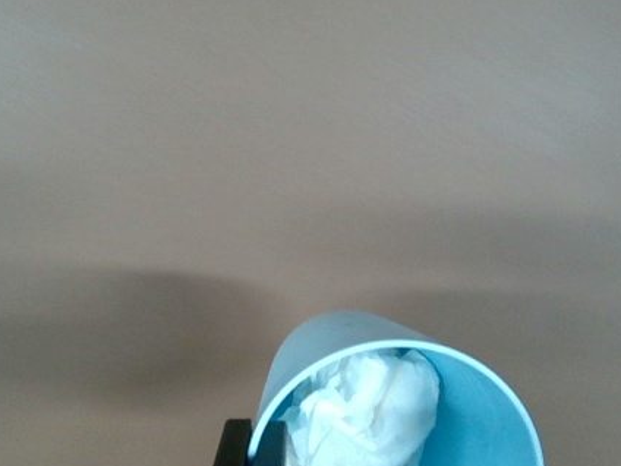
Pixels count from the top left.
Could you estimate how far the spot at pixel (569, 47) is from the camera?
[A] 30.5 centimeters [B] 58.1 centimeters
A
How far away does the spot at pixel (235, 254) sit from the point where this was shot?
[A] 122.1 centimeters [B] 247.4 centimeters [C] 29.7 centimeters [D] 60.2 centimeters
C
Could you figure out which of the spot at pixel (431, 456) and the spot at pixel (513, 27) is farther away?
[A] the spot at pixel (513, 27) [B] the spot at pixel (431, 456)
A
